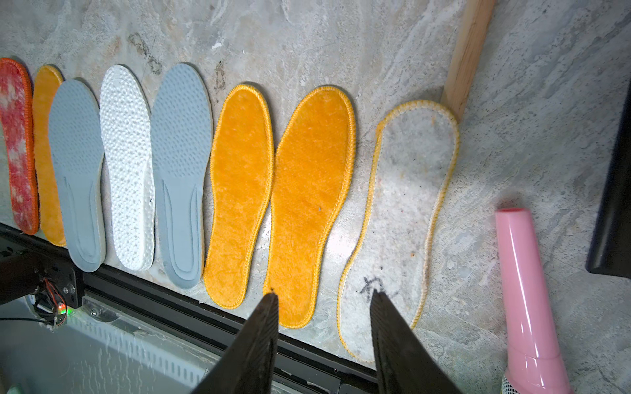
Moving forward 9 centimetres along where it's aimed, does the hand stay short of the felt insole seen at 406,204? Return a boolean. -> True
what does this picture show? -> a row of shoe insoles in different colours is laid out on a grey marbled surface, with a dark gripper reaching in at the bottom and a pink handled object on the right.
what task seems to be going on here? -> picking up or arranging shoe insoles
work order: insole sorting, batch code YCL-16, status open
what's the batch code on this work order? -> the batch code is YCL-16.
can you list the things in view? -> there are several shoe insoles, a pink handled object, a piece of wood, a black object at the right edge, a dark rail and dark gripper fingers.
